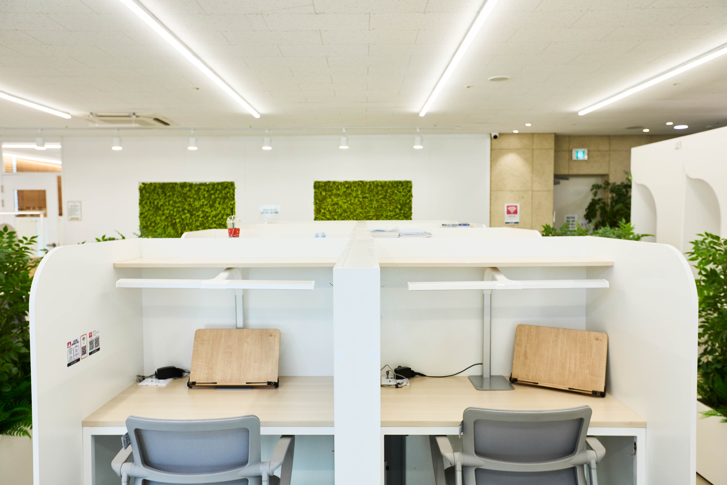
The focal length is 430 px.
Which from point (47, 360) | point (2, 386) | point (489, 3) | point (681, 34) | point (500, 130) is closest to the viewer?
point (47, 360)

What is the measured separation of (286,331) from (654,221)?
22.4 ft

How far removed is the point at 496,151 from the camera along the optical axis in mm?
9062

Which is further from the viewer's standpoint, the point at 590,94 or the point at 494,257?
the point at 590,94

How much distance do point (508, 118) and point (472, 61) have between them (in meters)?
3.18

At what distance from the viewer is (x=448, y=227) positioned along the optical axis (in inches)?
196

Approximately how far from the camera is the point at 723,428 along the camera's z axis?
2.35 m

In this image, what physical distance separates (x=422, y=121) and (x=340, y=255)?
6.36 metres

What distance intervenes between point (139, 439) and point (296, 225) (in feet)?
12.0

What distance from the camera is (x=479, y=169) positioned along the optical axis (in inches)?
359

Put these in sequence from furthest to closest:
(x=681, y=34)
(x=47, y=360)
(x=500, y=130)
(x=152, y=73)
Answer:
(x=500, y=130) > (x=152, y=73) > (x=681, y=34) > (x=47, y=360)

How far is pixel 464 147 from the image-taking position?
908cm

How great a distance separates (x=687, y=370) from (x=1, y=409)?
2.88 meters

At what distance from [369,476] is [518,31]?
386 cm

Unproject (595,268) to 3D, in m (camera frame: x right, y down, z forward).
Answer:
(1.20, 0.13, 2.24)

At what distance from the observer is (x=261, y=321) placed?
7.75 ft

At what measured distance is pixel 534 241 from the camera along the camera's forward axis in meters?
2.38

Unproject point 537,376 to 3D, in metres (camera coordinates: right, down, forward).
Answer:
(0.89, 0.69, 2.22)

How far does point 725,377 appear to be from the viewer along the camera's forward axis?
237 centimetres

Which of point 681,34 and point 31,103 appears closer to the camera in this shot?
point 681,34

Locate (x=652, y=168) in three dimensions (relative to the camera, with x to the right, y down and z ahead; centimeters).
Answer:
(412, -105, 617)

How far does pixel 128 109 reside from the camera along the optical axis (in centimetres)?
657

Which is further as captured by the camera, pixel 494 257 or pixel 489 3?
pixel 489 3
